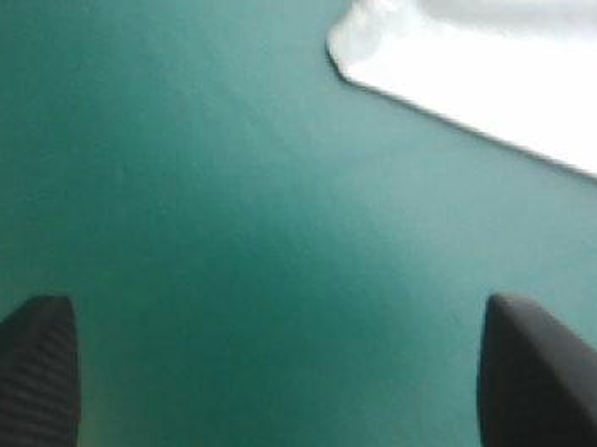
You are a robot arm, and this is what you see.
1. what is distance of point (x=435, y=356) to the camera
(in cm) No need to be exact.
Looks like 23 centimetres.
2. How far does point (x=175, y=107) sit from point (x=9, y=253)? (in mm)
My estimate is 61 millimetres.
